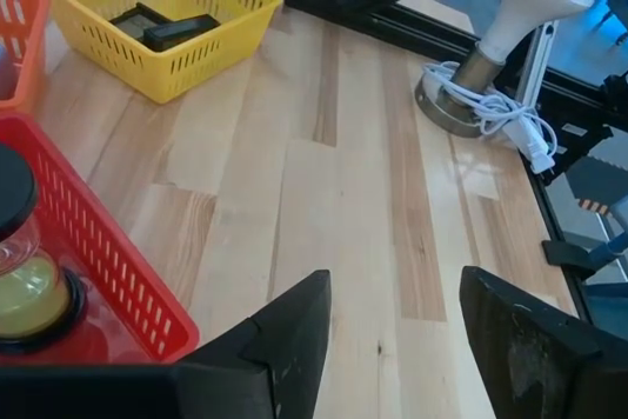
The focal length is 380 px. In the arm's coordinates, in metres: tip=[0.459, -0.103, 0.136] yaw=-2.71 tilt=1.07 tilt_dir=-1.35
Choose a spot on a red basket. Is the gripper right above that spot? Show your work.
Red basket: at (145, 305)
Going straight down, the gripper lands at: (292, 401)
Error right in the picture ≈ -0.084 m
Error up in the picture ≈ 0.026 m
Picture right, in the arm's axes = (cos(yaw), sin(yaw)) = (cos(-2.71), sin(-2.71)) = (-0.908, -0.418)
Picture up, in the arm's axes = (-sin(yaw), cos(yaw)) = (0.418, -0.908)
Move = error right * picture right + error up * picture up = -0.084 * (-0.908, -0.418) + 0.026 * (0.418, -0.908) = (0.087, 0.012) m
Target = tip + move = (0.459, -0.103) + (0.087, 0.012) = (0.546, -0.091) m
Distance to move = sqrt(0.087^2 + 0.012^2) = 0.088 m
Lined up (within 0.02 m)? 0.088 >= 0.02, so no
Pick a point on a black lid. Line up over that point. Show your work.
Black lid: at (12, 184)
Going straight down, the gripper lands at: (292, 401)
Error right in the picture ≈ -0.123 m
Error up in the picture ≈ 0.035 m
Picture right, in the arm's axes = (cos(yaw), sin(yaw)) = (cos(-2.71), sin(-2.71)) = (-0.908, -0.418)
Picture up, in the arm's axes = (-sin(yaw), cos(yaw)) = (0.418, -0.908)
Move = error right * picture right + error up * picture up = -0.123 * (-0.908, -0.418) + 0.035 * (0.418, -0.908) = (0.126, 0.020) m
Target = tip + move = (0.459, -0.103) + (0.126, 0.020) = (0.585, -0.083) m
Distance to move = sqrt(0.126^2 + 0.020^2) = 0.128 m
Lined up already (within 0.02 m)? 0.128 >= 0.02, so no
